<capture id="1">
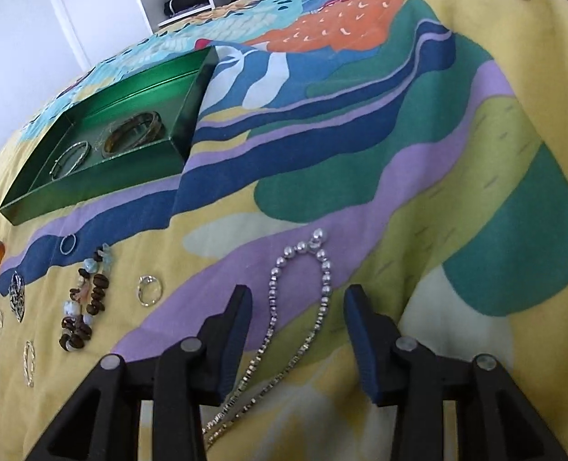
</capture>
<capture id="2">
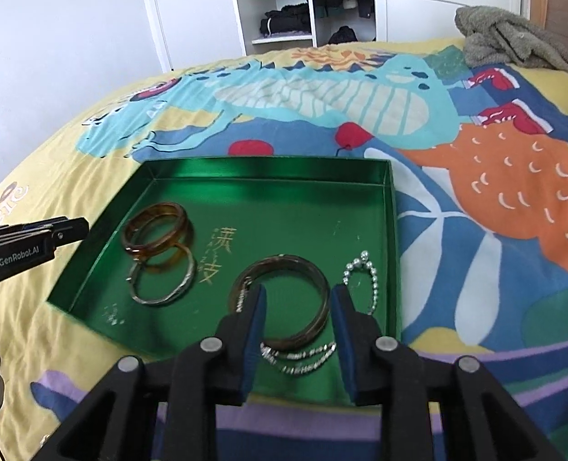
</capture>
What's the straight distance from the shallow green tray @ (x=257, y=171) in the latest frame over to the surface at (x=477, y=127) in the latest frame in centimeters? 32 cm.
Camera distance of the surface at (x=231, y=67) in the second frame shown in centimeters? 75 cm.
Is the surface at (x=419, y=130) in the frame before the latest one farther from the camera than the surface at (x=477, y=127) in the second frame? No.
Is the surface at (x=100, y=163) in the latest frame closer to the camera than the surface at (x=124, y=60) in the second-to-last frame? Yes.
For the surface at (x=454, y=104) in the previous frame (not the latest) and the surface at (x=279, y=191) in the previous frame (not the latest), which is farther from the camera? The surface at (x=279, y=191) in the previous frame (not the latest).
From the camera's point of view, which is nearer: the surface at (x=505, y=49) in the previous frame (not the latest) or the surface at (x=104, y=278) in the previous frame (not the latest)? The surface at (x=505, y=49) in the previous frame (not the latest).
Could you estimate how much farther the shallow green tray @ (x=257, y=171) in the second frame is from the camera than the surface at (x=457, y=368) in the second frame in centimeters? 24 cm.
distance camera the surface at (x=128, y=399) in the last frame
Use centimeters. 5 cm.
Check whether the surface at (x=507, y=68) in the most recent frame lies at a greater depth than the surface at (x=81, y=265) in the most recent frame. Yes.
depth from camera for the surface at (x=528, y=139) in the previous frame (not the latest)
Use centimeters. 7 cm.
